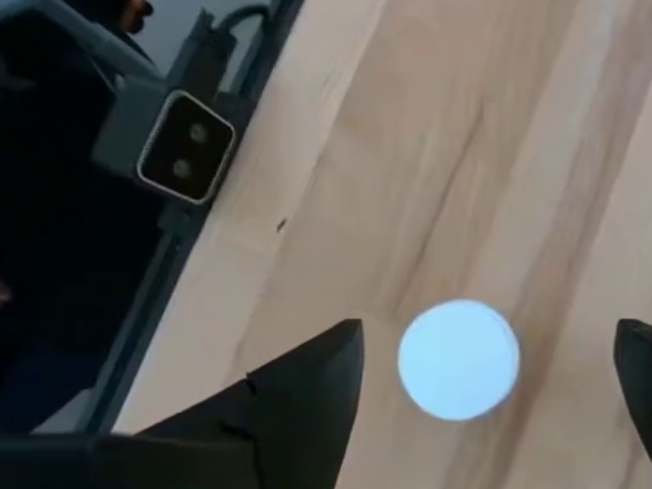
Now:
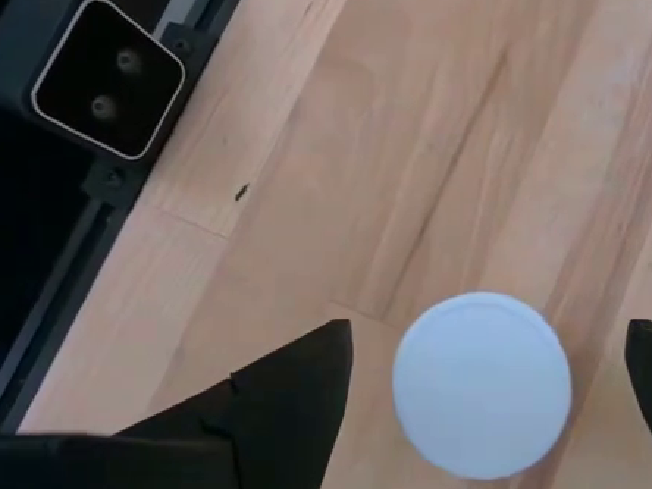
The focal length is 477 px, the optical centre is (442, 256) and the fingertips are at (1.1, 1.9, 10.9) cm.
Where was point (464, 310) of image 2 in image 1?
[446, 315]
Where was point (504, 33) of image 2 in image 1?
[480, 96]
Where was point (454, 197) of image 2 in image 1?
[445, 224]
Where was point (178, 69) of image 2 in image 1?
[230, 133]
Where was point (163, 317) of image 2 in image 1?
[226, 322]
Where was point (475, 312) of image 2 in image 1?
[453, 316]
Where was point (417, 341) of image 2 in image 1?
[414, 337]
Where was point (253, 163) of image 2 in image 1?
[289, 202]
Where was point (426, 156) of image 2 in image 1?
[423, 193]
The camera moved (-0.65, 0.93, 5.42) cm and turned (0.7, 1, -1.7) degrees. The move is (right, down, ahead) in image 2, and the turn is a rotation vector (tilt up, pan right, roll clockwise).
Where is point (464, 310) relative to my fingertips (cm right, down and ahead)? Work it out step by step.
Match in image 1: (446, 315)
Lens distortion: small
Corrected for the turn = (446, 315) rotated by (-0.7, -1, 1.7) degrees = (436, 321)
Shift in x = 436 - 464 = -28 px
Pixels from centre = 436 - 442 = -6 px
Depth = (focal length * move right - pixels from centre * move ahead) / shift = (477 * (-0.65) - (-6) * 5.42) / (-28) = (-310.05 - (-32.52)) / (-28) = -277.53 / (-28) = 9.9 cm
Right of the camera = (x - centre x) * depth / focal length = (464 - 442) * 9.9 / 477 = 0.5 cm
Down from the camera = (y - centre y) * depth / focal length = (310 - 256) * 9.9 / 477 = 1.1 cm
From the fingertips = (right, down, depth) - fingertips = (0.5, 1.1, 9.9) - (1.1, 1.9, 10.9) = (-0.6, -0.8, -1.0) cm
Between the fingers? maybe
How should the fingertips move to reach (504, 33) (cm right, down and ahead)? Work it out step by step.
Match in image 1: (480, 96)
Lens distortion: small
Corrected for the turn = (480, 96) rotated by (-0.7, -1, 1.7) degrees = (476, 104)
Shift in y = 104 - 33 = 71 px
Pixels from centre = 104 - 256 = -152 px
Depth = (focal length * move down - pixels from centre * move ahead) / shift = (477 * 0.93 - (-152) * 5.42) / 71 = (443.61 - (-823.84)) / 71 = 1267.45 / 71 = 17.9 cm
Right of the camera = (x - centre x) * depth / focal length = (504 - 442) * 17.9 / 477 = 2.3 cm
Down from the camera = (y - centre y) * depth / focal length = (33 - 256) * 17.9 / 477 = -8.4 cm
From the fingertips = (right, down, depth) - fingertips = (2.3, -8.4, 17.9) - (1.1, 1.9, 10.9) = (1.2, -10.3, 7.0) cm
Between the fingers? no
